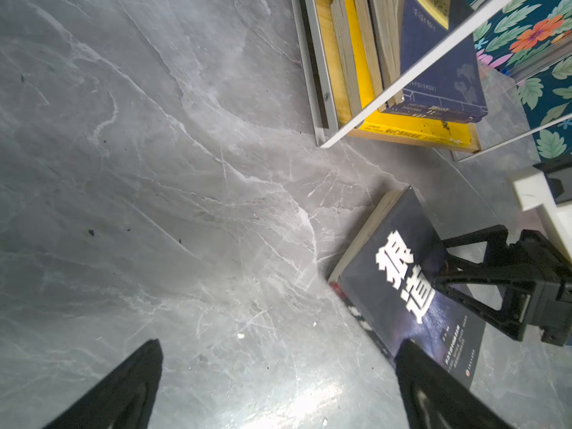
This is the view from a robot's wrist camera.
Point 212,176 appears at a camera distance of 0.20 meters.
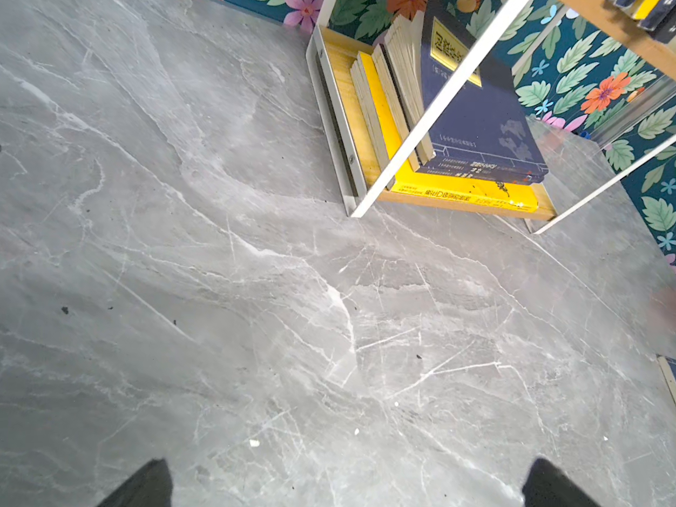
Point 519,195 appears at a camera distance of 0.40 meters.
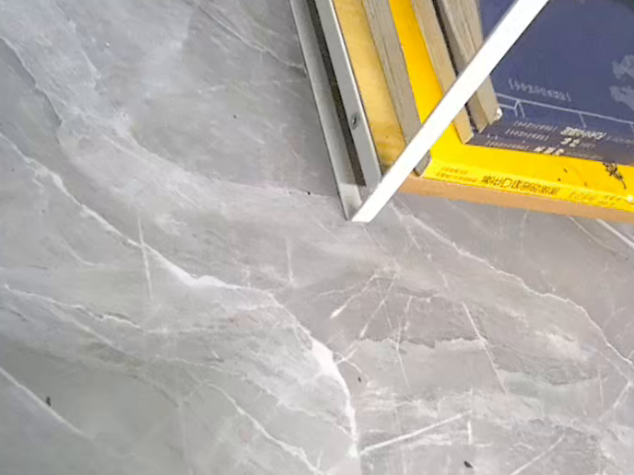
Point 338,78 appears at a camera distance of 0.34 meters.
